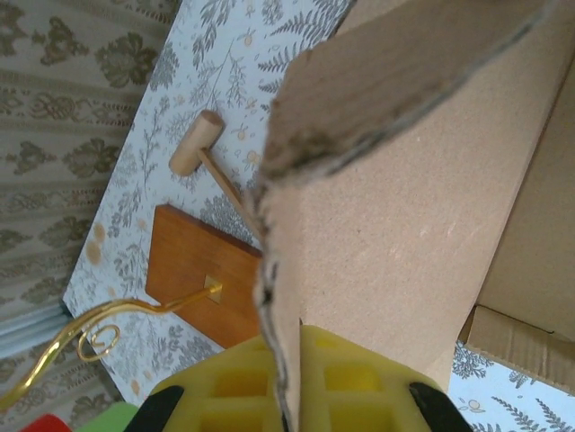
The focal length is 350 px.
the spot at (56, 343) depth value: 24.8 centimetres
camera depth of the spot at (207, 157): 35.6 centimetres
larger camera distance the spot at (157, 202) or the spot at (345, 355): the spot at (157, 202)
